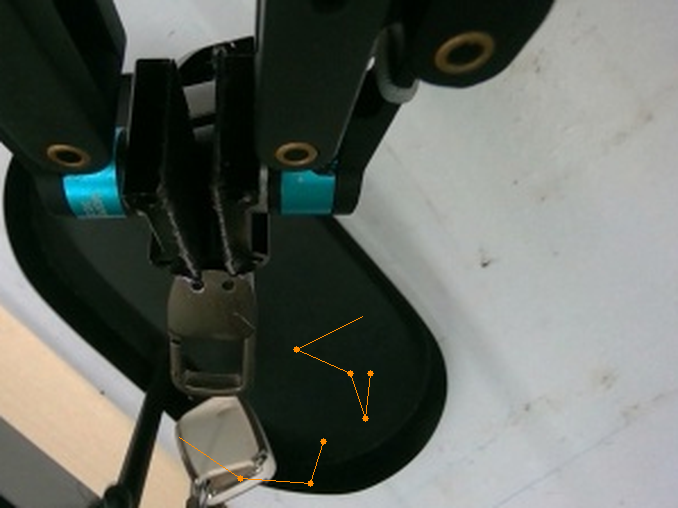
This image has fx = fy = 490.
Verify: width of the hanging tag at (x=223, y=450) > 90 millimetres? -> no
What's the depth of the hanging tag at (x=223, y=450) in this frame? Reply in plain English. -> Depth: 229 millimetres.
